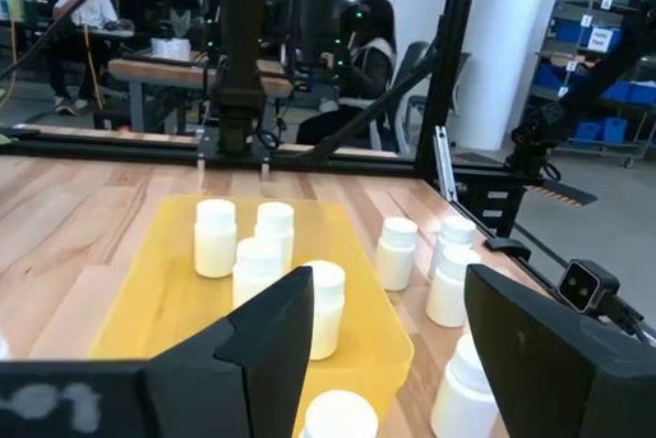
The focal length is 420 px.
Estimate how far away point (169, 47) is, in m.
2.037
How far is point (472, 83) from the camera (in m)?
3.858
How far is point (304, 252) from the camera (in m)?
0.480
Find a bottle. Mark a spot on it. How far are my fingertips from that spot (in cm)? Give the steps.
Where the fingertips would meet: at (394, 284), depth ≈ 11.0 cm
Bottle: at (397, 241), depth ≈ 41.8 cm
Forward = object depth - fingertip depth = 41.8 - 11.0 = 30.8 cm
Right of the fingertips ≈ 3.1 cm
Down from the fingertips ≈ 1.1 cm
Straight-line distance = √(forward² + right² + down²) = √(30.8² + 3.1² + 1.1²) = 31.0 cm
